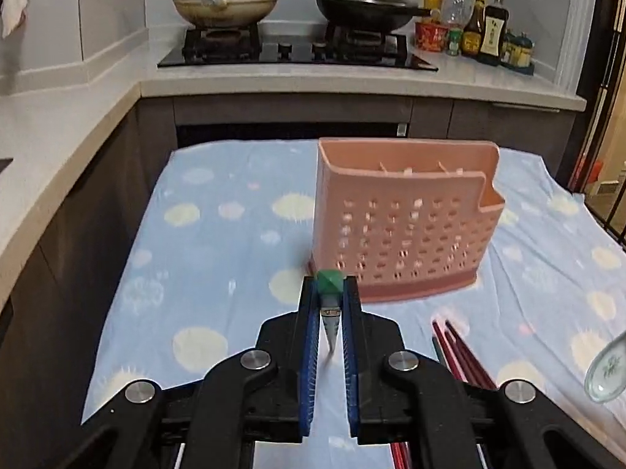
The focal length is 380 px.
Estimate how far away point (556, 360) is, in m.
0.30
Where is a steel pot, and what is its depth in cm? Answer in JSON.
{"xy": [224, 4], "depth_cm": 88.6}
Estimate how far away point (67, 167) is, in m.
0.43
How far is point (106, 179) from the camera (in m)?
0.62
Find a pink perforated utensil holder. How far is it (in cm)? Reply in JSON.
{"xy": [408, 214], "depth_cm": 31.3}
